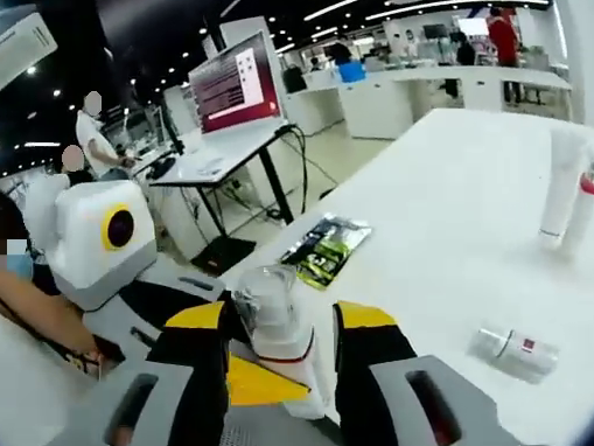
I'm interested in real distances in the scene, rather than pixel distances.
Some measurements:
1. Give me the direct distance from pixel (243, 236) to pixel (304, 117). Roughly is fine.
Roughly 2394 millimeters.
2. Give me the direct distance from pixel (460, 265) to pixel (365, 157). Roughly is fine.
Roughly 2411 millimeters.
3. Give me the direct distance from pixel (419, 279) to pixel (86, 243). Roughly is fine.
Roughly 369 millimeters.
4. Am I right that pixel (304, 117) is closer to the camera than pixel (365, 157), or not? Write 1 for yes and 0 for no.
0
5. Pixel (243, 236) and pixel (419, 279): which is further from the camera?
Pixel (243, 236).
